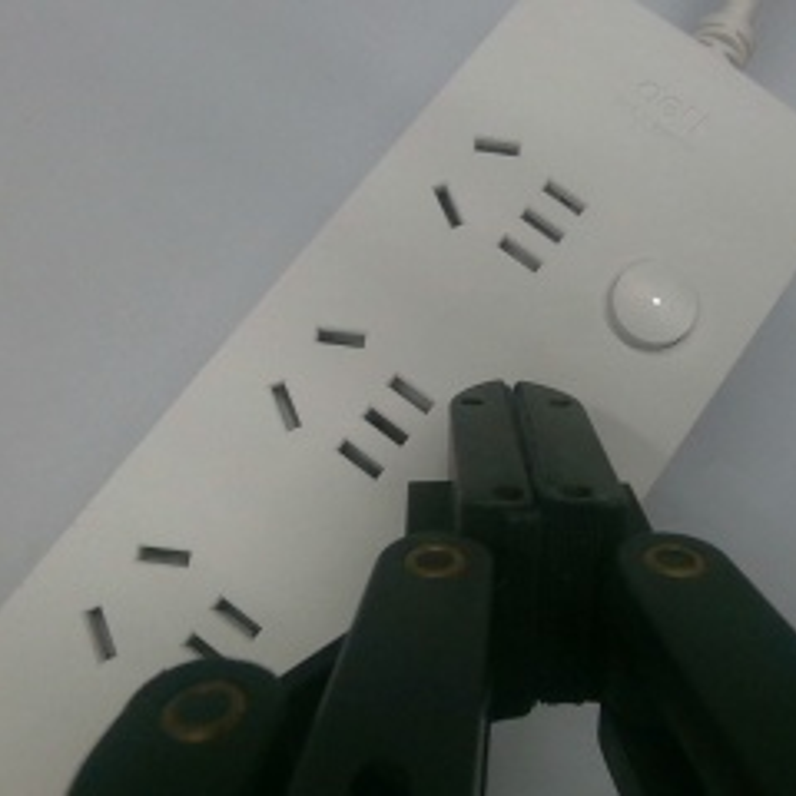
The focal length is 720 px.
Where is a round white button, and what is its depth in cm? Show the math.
Position in the image: (655, 306)
Endpoints: (614, 282), (685, 336)
Apparent size = sqrt((685 - 614)^2 + (336 - 282)^2) = 89 px
Physical size ≈ 1.4 cm
Depth = focal length * physical size / apparent size = 720 * 1.4 / 89 = 11.3 cm
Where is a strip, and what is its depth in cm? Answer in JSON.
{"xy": [230, 489], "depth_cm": 10.8}
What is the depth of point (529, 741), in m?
0.133
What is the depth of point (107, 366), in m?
0.141
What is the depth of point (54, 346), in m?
0.141
